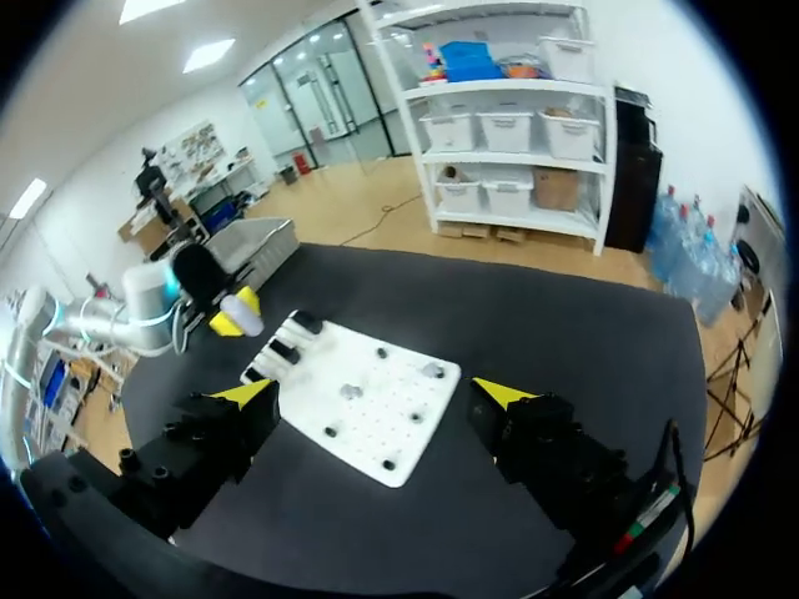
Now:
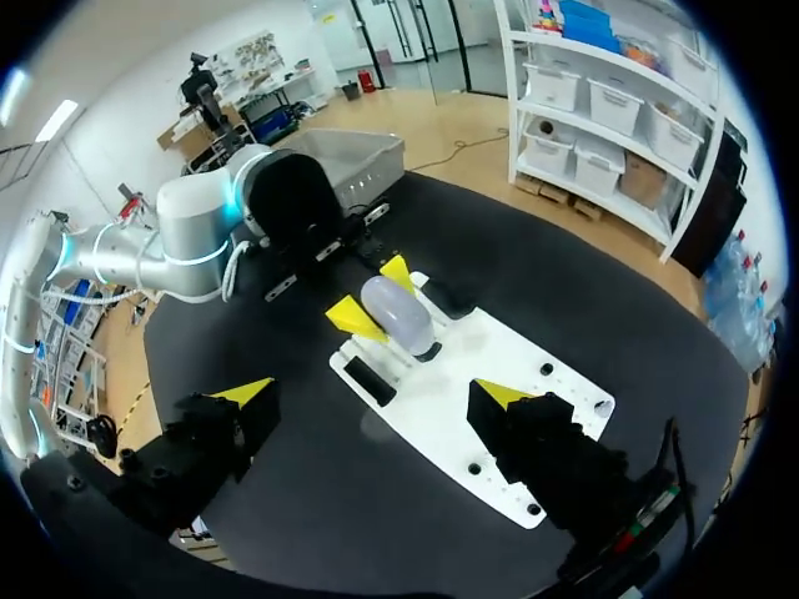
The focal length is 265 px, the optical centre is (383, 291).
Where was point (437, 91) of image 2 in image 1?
[364, 162]
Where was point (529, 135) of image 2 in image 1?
[440, 184]
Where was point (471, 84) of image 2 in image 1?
[394, 148]
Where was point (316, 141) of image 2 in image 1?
[240, 230]
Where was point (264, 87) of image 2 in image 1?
[209, 179]
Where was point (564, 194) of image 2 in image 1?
[485, 227]
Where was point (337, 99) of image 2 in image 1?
[277, 184]
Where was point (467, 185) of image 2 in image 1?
[395, 245]
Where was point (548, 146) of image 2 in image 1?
[457, 189]
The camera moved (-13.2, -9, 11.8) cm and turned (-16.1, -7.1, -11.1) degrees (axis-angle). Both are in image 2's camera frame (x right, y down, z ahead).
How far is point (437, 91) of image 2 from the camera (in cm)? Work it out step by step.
In image 1: (364, 162)
Lens distortion: too large to triangulate
Estimated depth ≈ 277.7 cm
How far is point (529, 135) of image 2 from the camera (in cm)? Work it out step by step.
In image 1: (440, 184)
Lens distortion: too large to triangulate
Estimated depth ≈ 109.5 cm
